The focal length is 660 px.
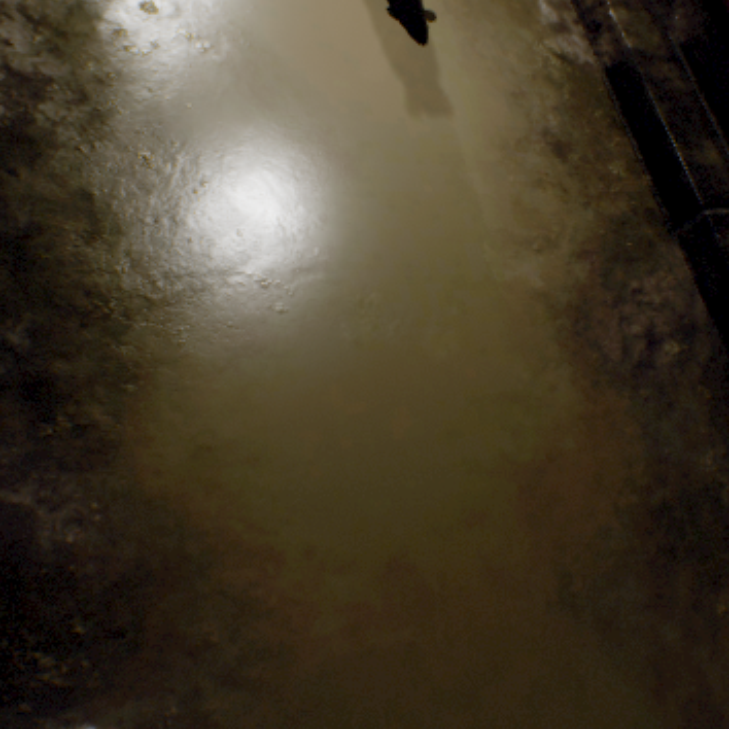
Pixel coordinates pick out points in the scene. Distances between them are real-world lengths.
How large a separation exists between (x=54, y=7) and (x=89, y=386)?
2.69 feet

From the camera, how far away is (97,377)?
1.13m

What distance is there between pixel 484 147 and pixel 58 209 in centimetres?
100

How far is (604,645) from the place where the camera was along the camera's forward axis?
1293 millimetres

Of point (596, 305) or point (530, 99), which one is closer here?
point (596, 305)

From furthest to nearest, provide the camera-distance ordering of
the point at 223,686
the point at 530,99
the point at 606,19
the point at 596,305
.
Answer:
the point at 606,19, the point at 530,99, the point at 596,305, the point at 223,686

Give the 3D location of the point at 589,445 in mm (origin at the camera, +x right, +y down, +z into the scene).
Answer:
(483, 165, 1426)

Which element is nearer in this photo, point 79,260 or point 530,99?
point 79,260

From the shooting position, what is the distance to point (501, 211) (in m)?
1.56

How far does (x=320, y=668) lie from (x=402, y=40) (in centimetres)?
143

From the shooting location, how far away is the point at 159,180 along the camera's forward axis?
1.27 metres

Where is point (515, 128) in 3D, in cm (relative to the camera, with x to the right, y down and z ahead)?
(41, -64, 168)

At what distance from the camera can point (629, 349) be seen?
156cm

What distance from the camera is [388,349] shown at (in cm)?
133

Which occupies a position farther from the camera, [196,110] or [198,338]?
[196,110]

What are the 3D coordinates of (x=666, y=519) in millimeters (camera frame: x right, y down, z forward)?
(642, 319, 1434)

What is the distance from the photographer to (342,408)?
126cm

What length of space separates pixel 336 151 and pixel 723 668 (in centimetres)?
132

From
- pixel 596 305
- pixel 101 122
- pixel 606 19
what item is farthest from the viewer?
pixel 606 19

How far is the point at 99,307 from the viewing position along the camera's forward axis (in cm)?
116

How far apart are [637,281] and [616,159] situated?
397mm

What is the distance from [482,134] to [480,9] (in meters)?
0.49

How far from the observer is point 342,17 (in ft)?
5.21
